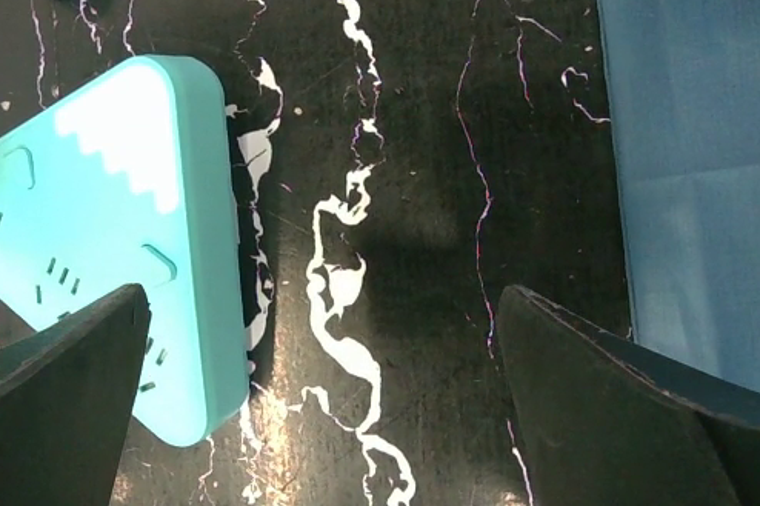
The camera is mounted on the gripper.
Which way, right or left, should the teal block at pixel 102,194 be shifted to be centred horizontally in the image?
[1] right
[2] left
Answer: [1]
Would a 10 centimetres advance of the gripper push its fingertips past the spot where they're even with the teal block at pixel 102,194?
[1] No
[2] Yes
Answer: [2]
